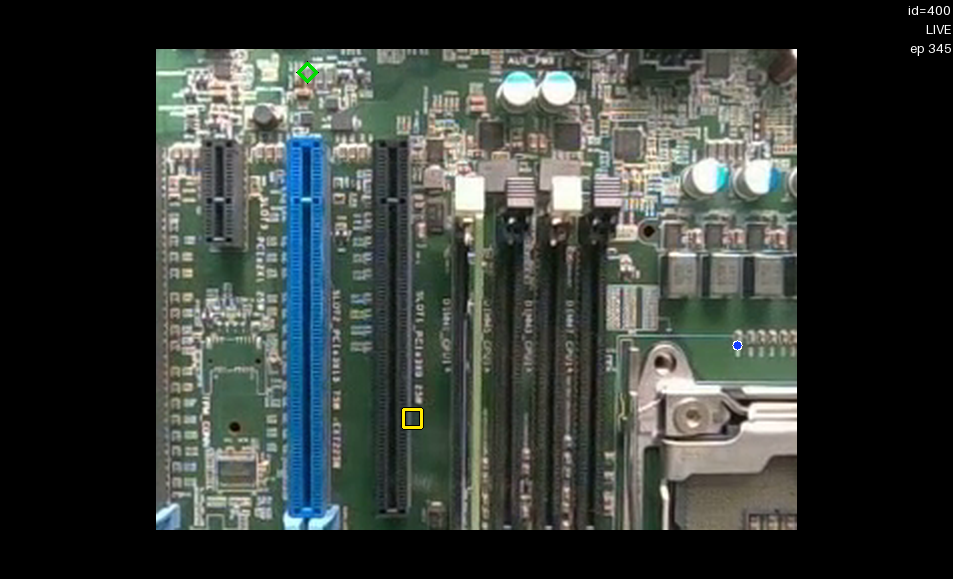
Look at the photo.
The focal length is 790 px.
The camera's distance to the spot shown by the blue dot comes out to 0.203 metres.
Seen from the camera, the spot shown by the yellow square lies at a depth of 0.199 metres.
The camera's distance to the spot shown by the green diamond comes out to 0.199 metres.
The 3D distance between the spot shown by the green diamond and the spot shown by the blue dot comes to 0.128 metres.
